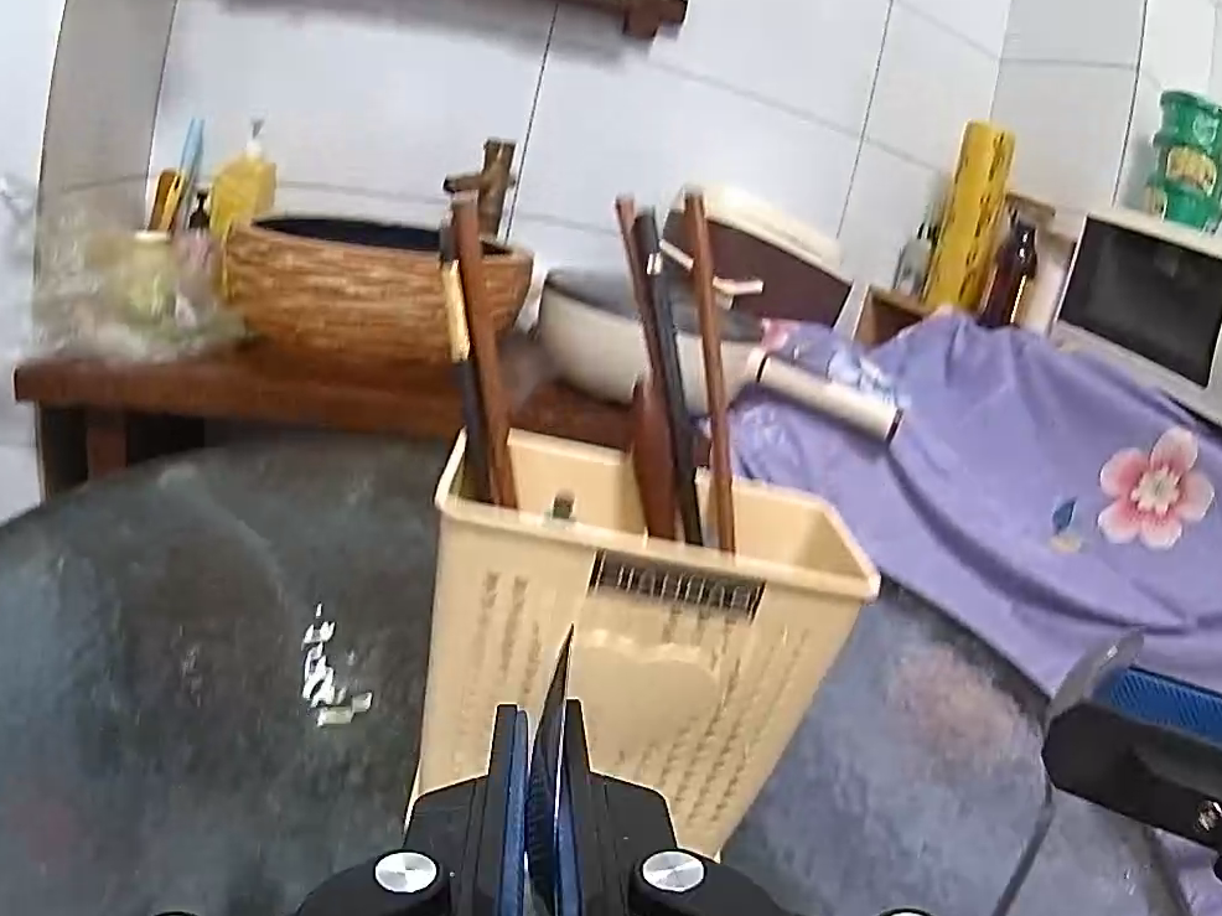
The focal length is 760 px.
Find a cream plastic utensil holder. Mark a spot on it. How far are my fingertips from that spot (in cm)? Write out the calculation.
Where the fingertips would meet: pixel (541, 725), depth ≈ 13.1 cm
Cream plastic utensil holder: pixel (699, 653), depth ≈ 23.6 cm
Ahead = object depth - fingertip depth = 23.6 - 13.1 = 10.5 cm
Right of the fingertips ≈ 5.0 cm
Down from the fingertips ≈ 0.5 cm
Distance = sqrt(ahead^2 + right^2 + down^2) = sqrt(10.5^2 + 5.0^2 + 0.5^2) = 11.6 cm
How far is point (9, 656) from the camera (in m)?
0.319
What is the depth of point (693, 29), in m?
1.039
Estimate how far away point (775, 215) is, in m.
1.018
